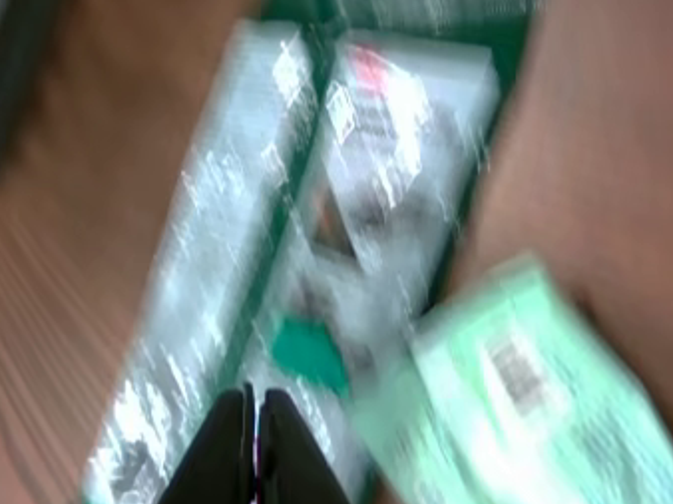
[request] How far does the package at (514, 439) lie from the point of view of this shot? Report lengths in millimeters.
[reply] about 190 mm
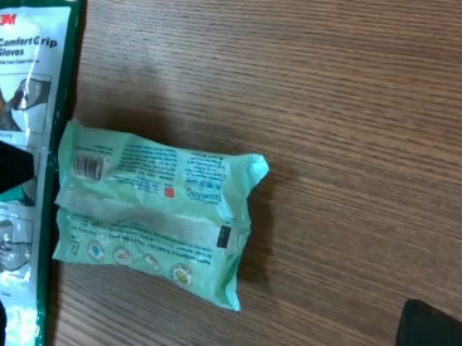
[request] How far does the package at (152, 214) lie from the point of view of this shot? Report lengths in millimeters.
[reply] about 213 mm
